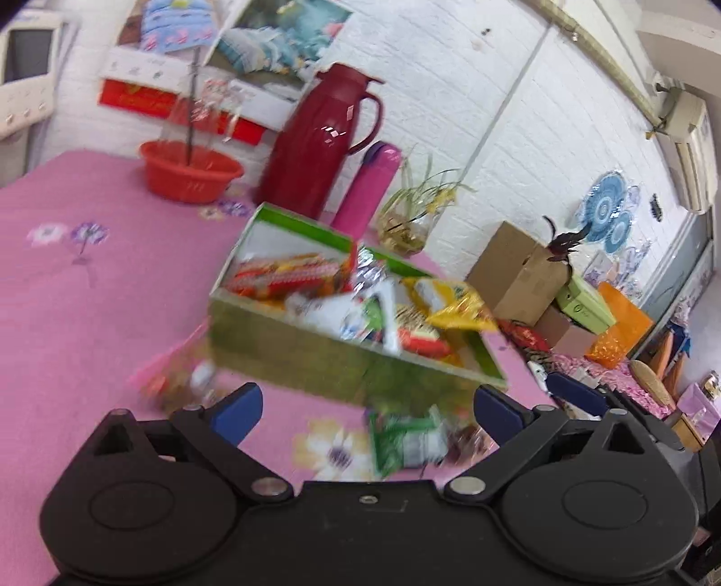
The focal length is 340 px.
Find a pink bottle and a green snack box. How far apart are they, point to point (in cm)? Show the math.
Pink bottle: at (381, 161), depth ≈ 52.2 cm
Green snack box: at (577, 299), depth ≈ 91.7 cm
Difference in the image plane ≈ 67.3 cm
Depth difference = 91.7 - 52.2 = 39.5 cm
Straight-line distance = √(difference in the image plane² + depth difference²) = √(67.3² + 39.5²) = 78.0 cm
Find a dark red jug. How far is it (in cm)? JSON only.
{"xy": [311, 149], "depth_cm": 51.1}
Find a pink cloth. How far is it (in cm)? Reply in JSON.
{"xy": [84, 320], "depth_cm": 19.7}
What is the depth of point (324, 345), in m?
0.24
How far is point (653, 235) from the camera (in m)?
1.27
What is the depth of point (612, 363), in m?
1.15
